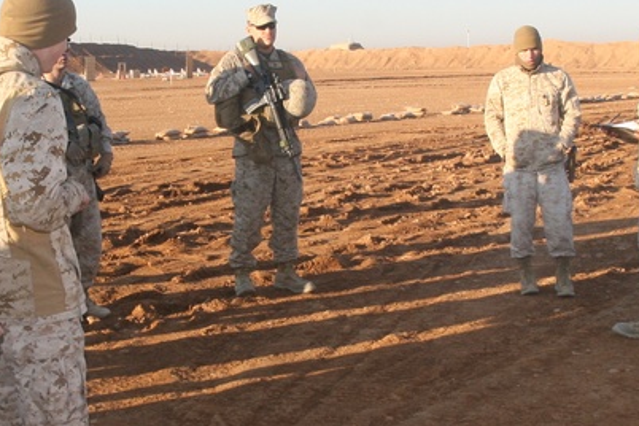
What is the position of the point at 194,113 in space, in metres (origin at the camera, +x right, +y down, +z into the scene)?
(-3.12, -2.47, 27.55)

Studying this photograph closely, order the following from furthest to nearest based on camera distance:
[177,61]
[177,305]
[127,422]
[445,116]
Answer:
[177,61] → [445,116] → [177,305] → [127,422]

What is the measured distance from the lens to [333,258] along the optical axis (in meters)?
10.3

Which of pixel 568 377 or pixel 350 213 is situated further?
pixel 350 213

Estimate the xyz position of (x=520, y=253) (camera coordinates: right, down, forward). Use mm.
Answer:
(1576, 322, 8756)

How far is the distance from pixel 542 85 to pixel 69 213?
5.45 meters

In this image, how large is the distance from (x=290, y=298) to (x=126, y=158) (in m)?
10.1

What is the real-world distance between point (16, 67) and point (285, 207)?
17.3 feet

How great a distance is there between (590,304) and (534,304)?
1.37 feet

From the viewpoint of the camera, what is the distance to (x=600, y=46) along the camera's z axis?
68.4 meters

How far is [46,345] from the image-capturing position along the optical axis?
3.85m

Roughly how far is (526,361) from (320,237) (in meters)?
4.39

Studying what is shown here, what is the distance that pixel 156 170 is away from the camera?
1653cm

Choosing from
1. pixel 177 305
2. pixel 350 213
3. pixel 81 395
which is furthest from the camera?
pixel 350 213

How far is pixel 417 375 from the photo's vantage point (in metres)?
6.95

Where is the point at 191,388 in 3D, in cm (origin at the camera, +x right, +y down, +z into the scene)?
(-79, 108, 673)

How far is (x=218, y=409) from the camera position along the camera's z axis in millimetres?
6355

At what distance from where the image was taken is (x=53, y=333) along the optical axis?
3.87 metres

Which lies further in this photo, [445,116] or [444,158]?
[445,116]

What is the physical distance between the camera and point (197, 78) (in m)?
45.7

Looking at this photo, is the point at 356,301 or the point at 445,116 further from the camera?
the point at 445,116

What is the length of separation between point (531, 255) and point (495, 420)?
2.89 m

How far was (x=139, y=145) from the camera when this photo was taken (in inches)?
808
